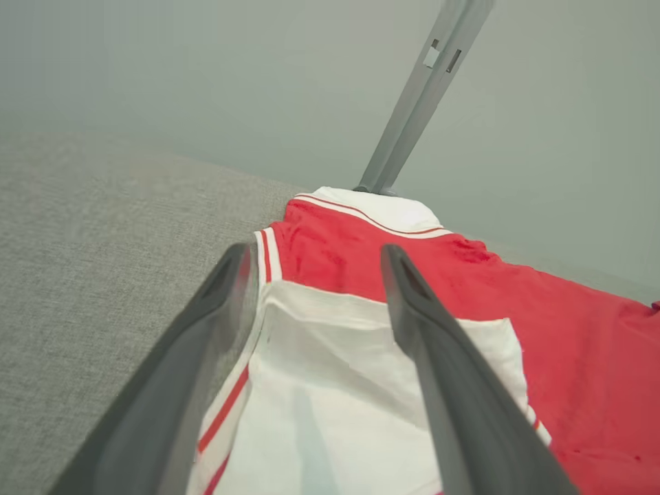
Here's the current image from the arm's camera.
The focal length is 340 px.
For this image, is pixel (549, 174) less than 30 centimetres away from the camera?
no

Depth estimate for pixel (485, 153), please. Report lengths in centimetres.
63 centimetres, roughly.

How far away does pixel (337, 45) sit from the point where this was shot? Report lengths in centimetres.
Approximately 48 centimetres.

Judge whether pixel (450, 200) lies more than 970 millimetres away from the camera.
no

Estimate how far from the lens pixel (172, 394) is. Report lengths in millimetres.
It's 61 millimetres away.

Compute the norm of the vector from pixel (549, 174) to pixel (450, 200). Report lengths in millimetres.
About 188 millimetres.

